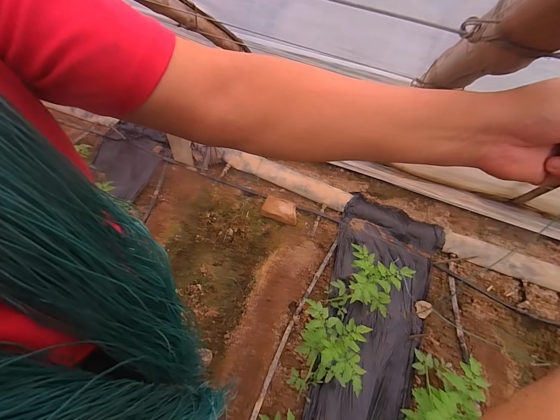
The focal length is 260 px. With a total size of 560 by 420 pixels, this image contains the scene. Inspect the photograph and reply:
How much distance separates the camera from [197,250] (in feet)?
4.63

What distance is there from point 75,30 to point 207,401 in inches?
27.92

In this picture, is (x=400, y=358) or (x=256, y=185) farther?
(x=256, y=185)

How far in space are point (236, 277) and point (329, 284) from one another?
18.45 inches

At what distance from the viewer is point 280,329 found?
3.579 feet

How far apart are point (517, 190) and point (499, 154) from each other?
4.872 feet

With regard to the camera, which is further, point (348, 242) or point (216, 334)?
point (348, 242)

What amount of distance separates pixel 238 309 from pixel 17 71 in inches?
44.57

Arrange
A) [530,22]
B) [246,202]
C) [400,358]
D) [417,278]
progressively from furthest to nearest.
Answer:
[246,202]
[417,278]
[400,358]
[530,22]

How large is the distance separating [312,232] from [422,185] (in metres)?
0.68

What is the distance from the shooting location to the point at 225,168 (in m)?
1.55

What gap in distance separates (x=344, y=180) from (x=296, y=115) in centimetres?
131.7

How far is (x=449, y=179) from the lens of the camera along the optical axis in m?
1.42

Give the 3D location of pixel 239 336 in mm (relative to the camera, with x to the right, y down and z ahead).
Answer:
(-167, 516, 1084)

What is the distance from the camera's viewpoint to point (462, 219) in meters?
1.41

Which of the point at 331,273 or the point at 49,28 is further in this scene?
the point at 331,273

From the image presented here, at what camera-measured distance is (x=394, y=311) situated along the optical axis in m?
1.22

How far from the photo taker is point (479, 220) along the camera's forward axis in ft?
4.56

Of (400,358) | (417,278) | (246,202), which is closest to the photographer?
(400,358)

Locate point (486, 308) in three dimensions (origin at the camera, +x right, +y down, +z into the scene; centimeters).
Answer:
(91.3, 43.5, 117.0)

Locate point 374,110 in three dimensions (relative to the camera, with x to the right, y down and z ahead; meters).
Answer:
(0.082, -0.086, 0.228)

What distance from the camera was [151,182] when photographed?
1.54 m

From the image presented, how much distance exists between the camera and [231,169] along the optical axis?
1547 millimetres
